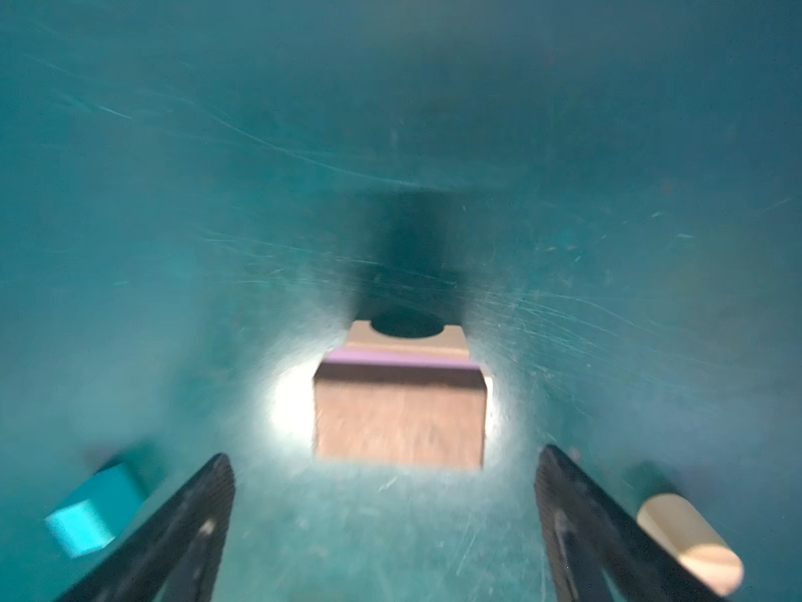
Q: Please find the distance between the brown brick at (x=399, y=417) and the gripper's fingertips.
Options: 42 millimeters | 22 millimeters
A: 22 millimeters
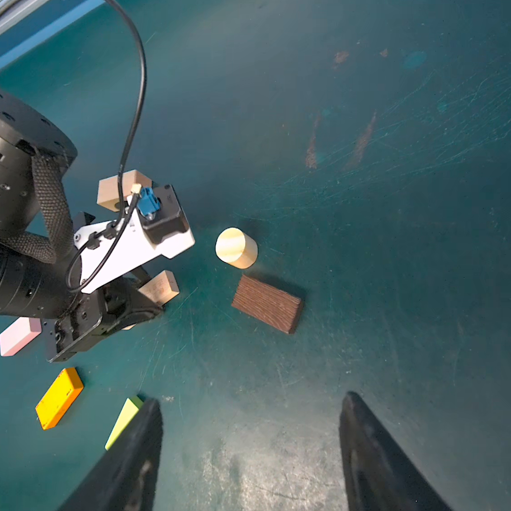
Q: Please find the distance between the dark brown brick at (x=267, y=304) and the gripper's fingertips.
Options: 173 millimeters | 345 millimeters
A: 173 millimeters
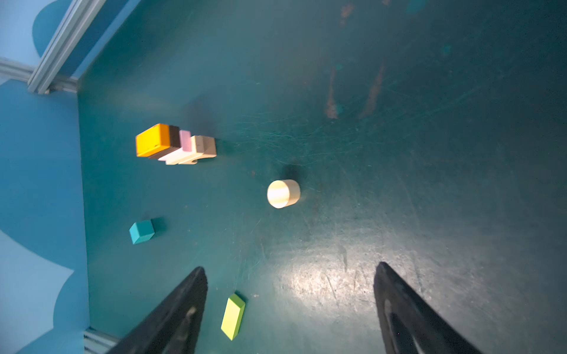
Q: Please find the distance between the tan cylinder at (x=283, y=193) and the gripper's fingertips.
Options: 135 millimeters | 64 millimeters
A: 135 millimeters
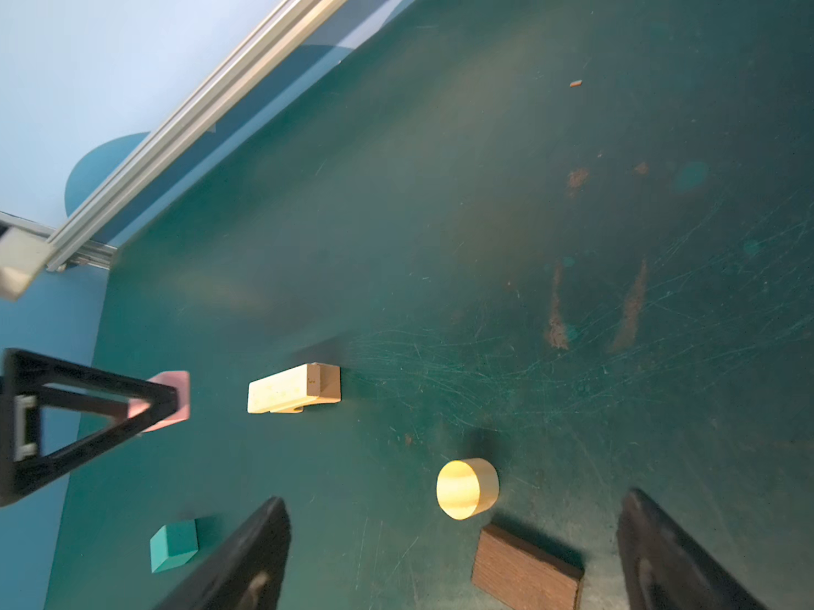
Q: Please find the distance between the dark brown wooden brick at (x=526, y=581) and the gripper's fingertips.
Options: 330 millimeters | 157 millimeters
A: 157 millimeters
